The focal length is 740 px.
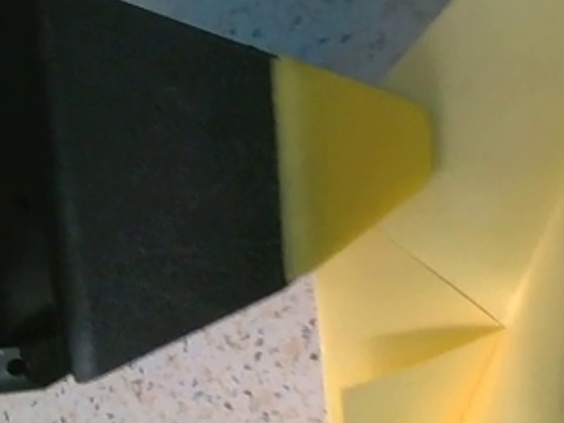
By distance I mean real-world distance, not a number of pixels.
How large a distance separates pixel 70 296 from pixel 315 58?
0.099 m

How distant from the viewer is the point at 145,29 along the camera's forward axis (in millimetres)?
104

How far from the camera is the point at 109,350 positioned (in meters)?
0.114

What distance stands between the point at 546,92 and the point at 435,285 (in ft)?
0.143

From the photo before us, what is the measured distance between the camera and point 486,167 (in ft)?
0.449

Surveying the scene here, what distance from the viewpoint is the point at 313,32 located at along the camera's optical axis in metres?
0.188

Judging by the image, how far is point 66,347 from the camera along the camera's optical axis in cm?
11.7

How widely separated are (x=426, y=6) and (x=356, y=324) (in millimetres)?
74

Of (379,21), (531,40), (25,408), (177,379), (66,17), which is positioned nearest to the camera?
(66,17)

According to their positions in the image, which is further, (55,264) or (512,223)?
(512,223)

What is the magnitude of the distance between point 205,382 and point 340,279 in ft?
0.251

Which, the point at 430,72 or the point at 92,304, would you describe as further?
the point at 430,72

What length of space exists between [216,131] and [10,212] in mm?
33

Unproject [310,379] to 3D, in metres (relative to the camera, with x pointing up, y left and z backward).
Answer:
(-0.043, -0.007, -0.188)

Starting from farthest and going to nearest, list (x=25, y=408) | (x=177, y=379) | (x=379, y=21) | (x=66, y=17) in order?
(x=25, y=408) > (x=177, y=379) > (x=379, y=21) > (x=66, y=17)

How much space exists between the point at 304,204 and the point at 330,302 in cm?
4.6

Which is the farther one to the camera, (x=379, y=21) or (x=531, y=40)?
(x=379, y=21)

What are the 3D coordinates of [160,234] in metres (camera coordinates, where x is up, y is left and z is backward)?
(-0.003, 0.017, -0.111)

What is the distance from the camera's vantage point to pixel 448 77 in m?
0.139

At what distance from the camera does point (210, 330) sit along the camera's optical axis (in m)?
0.212

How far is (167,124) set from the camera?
10.8cm

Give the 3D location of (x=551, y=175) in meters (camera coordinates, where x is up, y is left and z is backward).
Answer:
(0.007, -0.051, -0.132)

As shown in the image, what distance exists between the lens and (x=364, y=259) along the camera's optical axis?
0.495 feet
